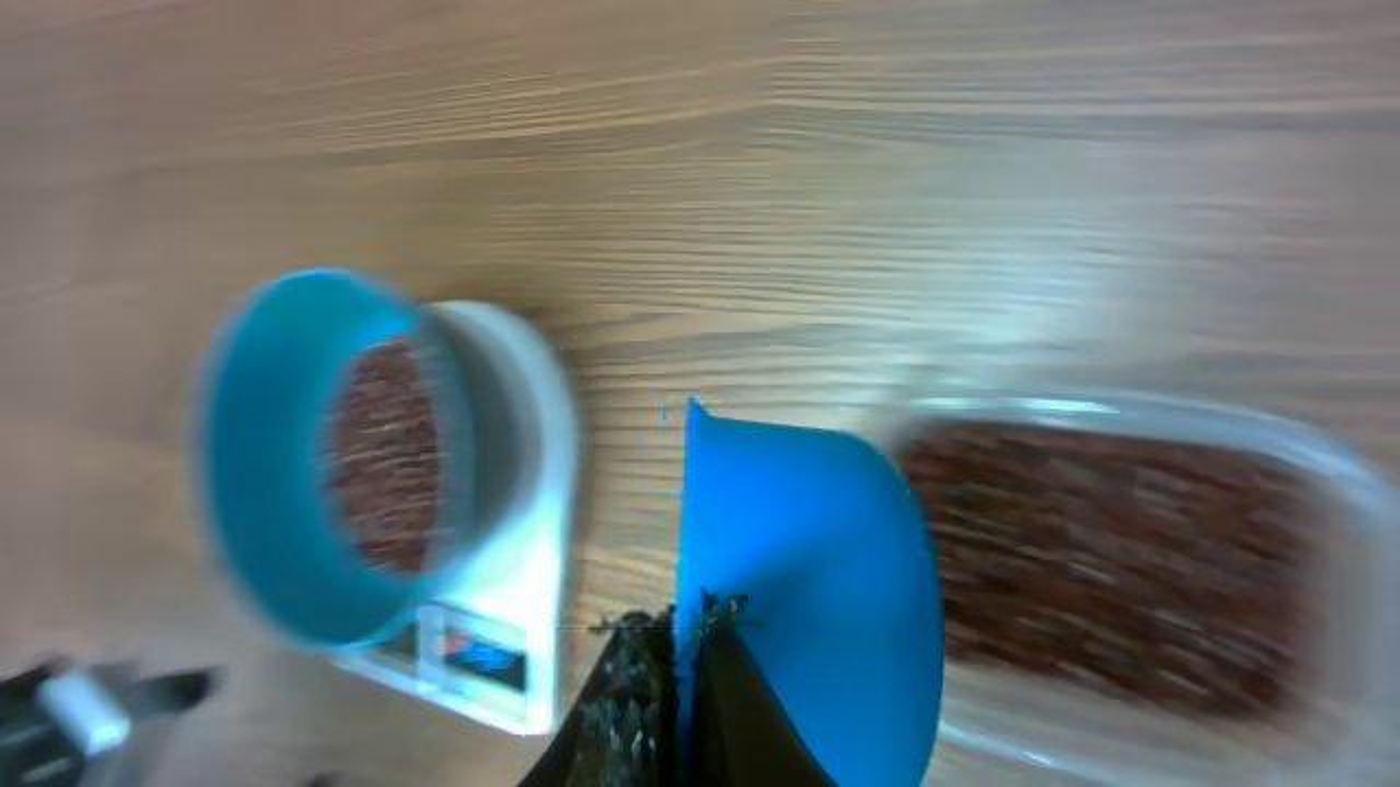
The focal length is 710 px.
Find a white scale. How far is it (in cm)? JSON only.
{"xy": [469, 659], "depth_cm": 38.2}
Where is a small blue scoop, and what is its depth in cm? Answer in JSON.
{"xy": [838, 621], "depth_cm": 10.1}
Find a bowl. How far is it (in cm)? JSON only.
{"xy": [322, 313], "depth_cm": 34.9}
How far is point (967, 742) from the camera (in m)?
0.298
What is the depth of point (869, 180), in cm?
31.7
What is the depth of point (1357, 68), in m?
0.251
